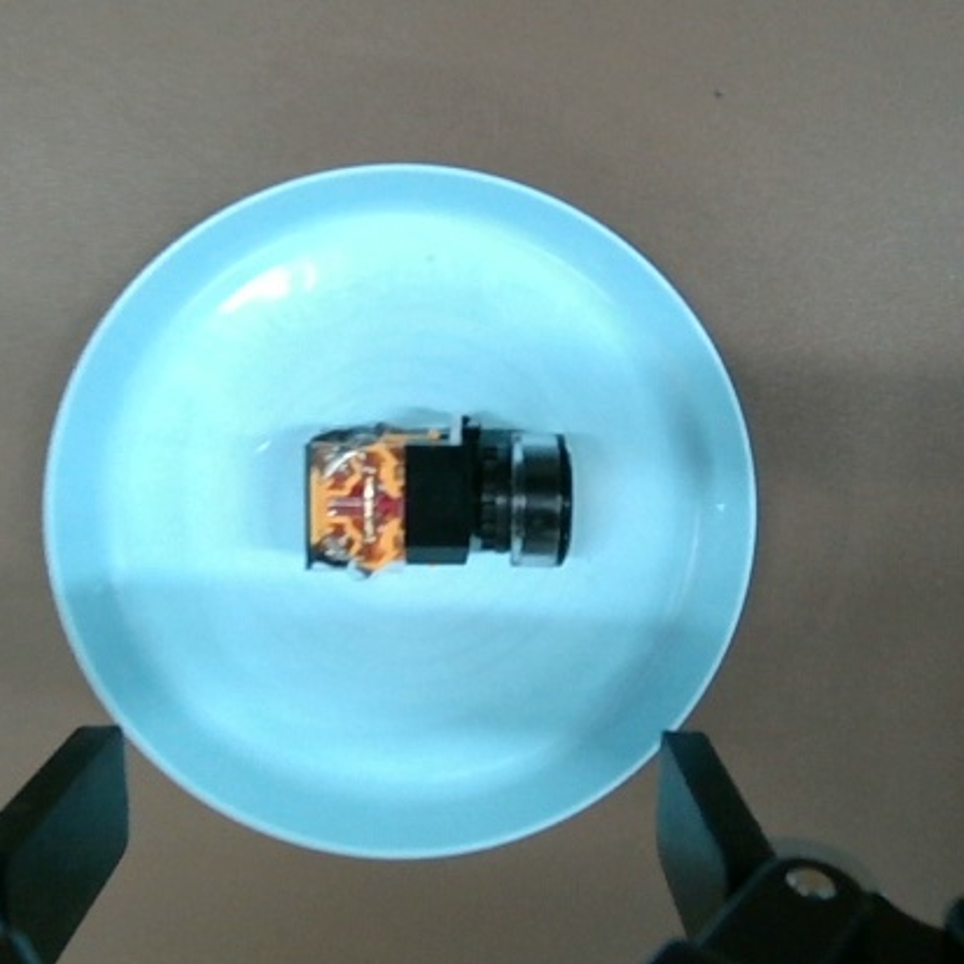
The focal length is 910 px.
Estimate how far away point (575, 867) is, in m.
0.272
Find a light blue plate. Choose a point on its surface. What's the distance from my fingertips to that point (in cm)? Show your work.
Where the fingertips would meet: at (391, 781), depth: about 16.4 cm
Light blue plate: at (418, 710), depth: about 25.7 cm
Forward = object depth - fingertip depth = 25.7 - 16.4 = 9.3 cm
Right of the fingertips: about 0.2 cm
Down from the fingertips: about 1.5 cm
Straight-line distance = sqrt(forward^2 + right^2 + down^2) = sqrt(9.3^2 + 0.2^2 + 1.5^2) = 9.4 cm
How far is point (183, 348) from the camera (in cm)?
23.9
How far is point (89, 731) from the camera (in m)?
0.144
